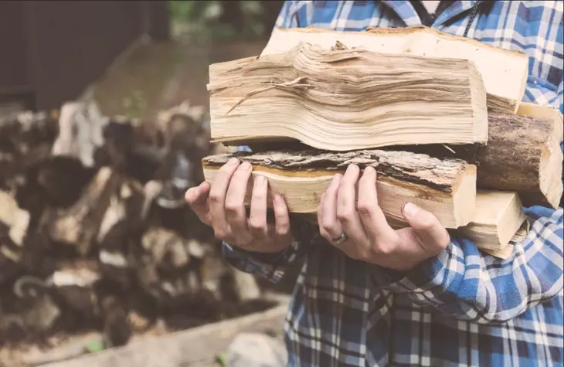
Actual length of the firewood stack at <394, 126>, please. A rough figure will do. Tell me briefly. Taking its longest dimension, the firewood stack at <394, 126> measures about 18 inches.
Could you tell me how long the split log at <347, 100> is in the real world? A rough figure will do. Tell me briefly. The overall length of the split log at <347, 100> works out to 13 inches.
